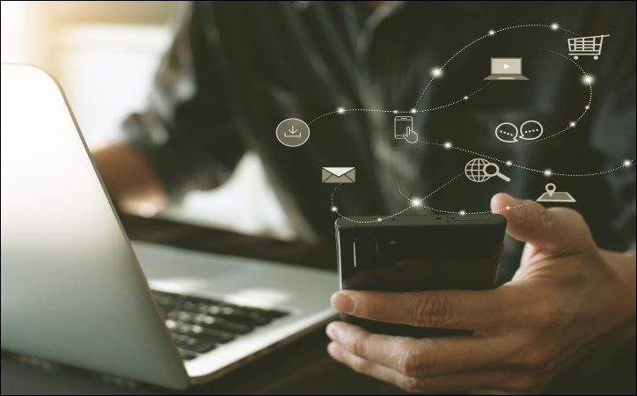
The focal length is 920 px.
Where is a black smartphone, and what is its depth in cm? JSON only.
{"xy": [418, 258], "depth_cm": 47.9}
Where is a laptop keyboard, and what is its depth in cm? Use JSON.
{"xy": [208, 320], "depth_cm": 57.8}
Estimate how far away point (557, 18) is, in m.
0.479
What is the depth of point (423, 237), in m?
0.467
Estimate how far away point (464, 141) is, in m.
0.468
